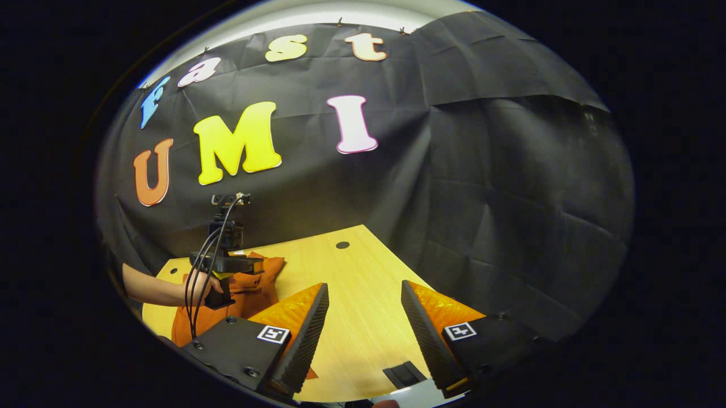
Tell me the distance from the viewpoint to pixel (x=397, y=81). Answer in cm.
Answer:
68.5cm.
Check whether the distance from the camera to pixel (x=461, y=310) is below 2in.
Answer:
No.
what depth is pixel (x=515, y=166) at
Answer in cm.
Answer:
47.8cm.
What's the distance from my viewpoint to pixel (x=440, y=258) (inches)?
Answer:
34.1in.
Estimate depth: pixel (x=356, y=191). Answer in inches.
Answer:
31.0in.
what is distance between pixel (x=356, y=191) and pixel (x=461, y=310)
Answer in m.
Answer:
0.723m.
